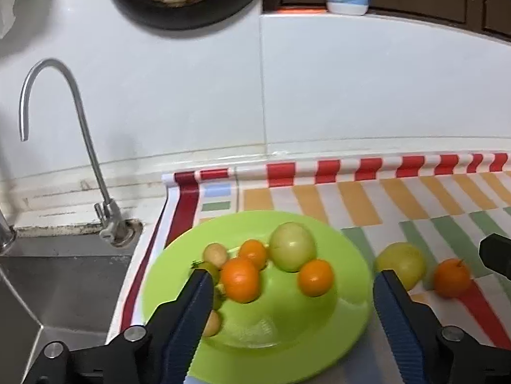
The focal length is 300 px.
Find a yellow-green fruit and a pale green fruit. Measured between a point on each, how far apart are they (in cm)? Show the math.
Yellow-green fruit: pixel (403, 264), depth ~ 26.1 cm
Pale green fruit: pixel (291, 247), depth ~ 28.7 cm
Difference across the image ~ 10.4 cm
Depth difference = 28.7 - 26.1 = 2.6 cm
Straight-line distance = sqrt(difference across the image**2 + depth difference**2) = sqrt(10.4**2 + 2.6**2) = 10.7 cm
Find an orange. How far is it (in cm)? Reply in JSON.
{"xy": [452, 279], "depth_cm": 25.8}
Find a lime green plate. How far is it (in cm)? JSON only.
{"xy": [277, 335], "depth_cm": 24.1}
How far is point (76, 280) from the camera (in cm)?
30.9
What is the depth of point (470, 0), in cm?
39.5
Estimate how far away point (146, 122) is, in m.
0.39
